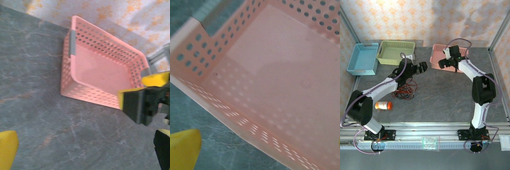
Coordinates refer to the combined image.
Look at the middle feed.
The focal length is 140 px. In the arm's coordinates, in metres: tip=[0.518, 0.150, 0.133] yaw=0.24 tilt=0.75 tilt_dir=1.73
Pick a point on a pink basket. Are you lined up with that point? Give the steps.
Pink basket: pixel (208, 49)
Spot straight below the gripper: (265, 130)
Offset right in the picture ~ -0.078 m
Offset up in the picture ~ 0.105 m
Picture right, in the arm's axes = (cos(yaw), sin(yaw)) = (cos(0.24), sin(0.24)) = (0.971, 0.238)
Picture up, in the arm's axes = (-sin(yaw), cos(yaw)) = (-0.238, 0.971)
Move = offset right * picture right + offset up * picture up = -0.078 * (0.971, 0.238) + 0.105 * (-0.238, 0.971) = (-0.101, 0.083) m
Target = tip + move = (0.518, 0.150) + (-0.101, 0.083) = (0.417, 0.233) m
Distance to move = sqrt((-0.101)**2 + 0.083**2) = 0.131 m
Lined up (within 0.02 m)? 0.131 >= 0.02, so no
